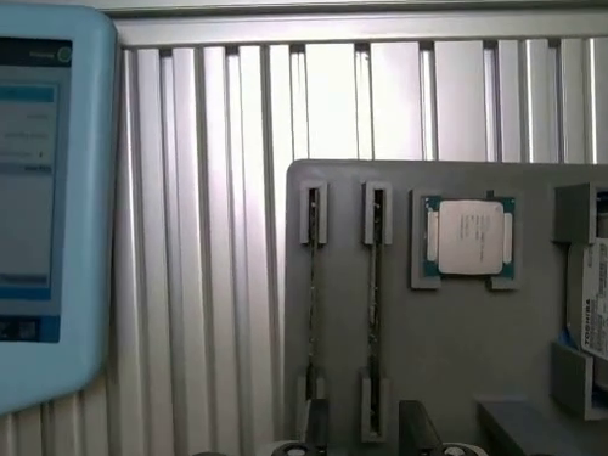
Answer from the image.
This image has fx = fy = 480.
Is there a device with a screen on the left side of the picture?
Yes, there is.
What's the distance to the light-blue tablet at 12,203 from the camera position? Give it in centimetres. Round it. Digits only.
27
Give an estimate of the distance between the ribbed aluminium table at 207,240 and point 237,49. Give it in centimetres. Round it. Digits only.
12
Where along the depth axis is the ram at 375,315, counting from the camera? Give it in centimetres. Round it. Digits only.
28
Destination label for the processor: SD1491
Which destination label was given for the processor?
SD1491
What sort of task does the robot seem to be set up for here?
Handling computer parts
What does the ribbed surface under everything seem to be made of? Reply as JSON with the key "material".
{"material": "metal"}
